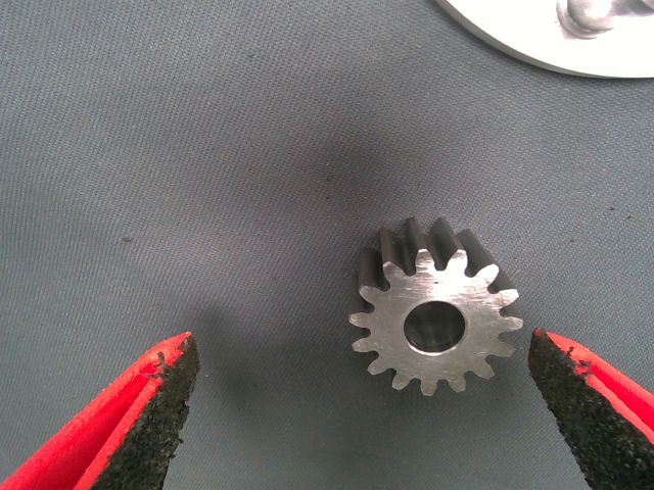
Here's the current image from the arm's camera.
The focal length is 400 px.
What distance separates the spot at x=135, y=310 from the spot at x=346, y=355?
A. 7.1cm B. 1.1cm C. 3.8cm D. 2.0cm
A
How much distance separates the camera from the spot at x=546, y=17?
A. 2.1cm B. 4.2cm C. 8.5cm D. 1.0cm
C
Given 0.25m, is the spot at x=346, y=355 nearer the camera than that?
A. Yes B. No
A
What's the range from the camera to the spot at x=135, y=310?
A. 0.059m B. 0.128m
B
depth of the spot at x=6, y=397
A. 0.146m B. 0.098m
A
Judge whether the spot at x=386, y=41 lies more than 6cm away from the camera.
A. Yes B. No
A
